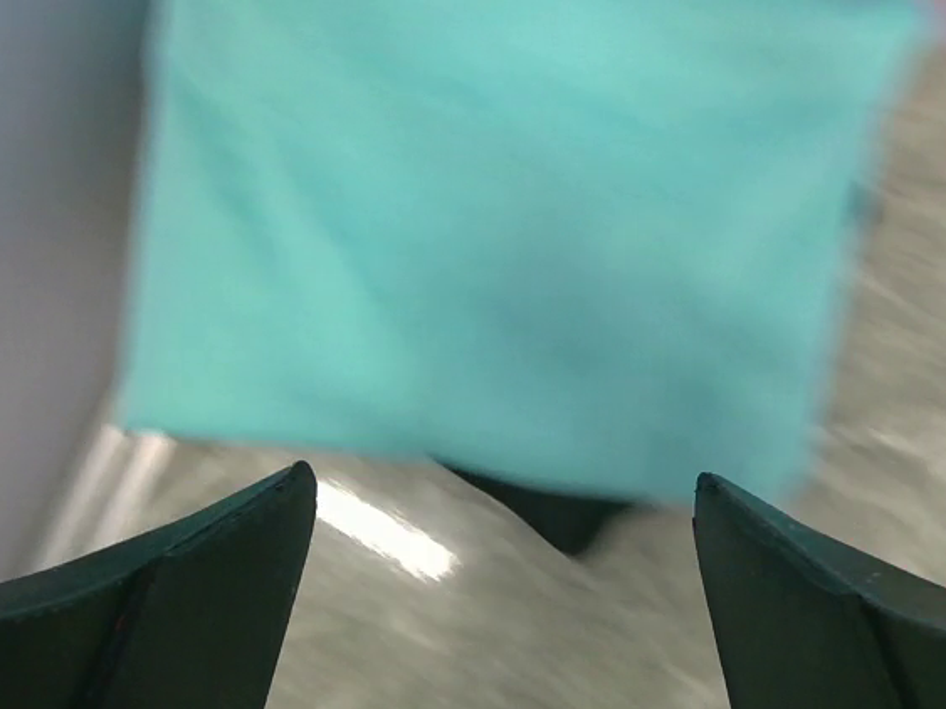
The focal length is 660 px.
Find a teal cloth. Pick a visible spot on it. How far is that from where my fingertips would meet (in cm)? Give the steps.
Where the fingertips would meet: at (502, 485), depth ≈ 14.9 cm
Teal cloth: at (521, 242), depth ≈ 21.6 cm
Ahead = object depth − fingertip depth = 21.6 − 14.9 = 6.7 cm
Right of the fingertips ≈ 0.4 cm
Down from the fingertips ≈ -7.2 cm
Distance = √(ahead² + right² + down²) = √(6.7² + 0.4² + (-7.2)²) = 9.8 cm
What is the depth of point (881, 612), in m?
0.07
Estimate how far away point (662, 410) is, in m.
0.23
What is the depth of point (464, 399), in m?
0.22
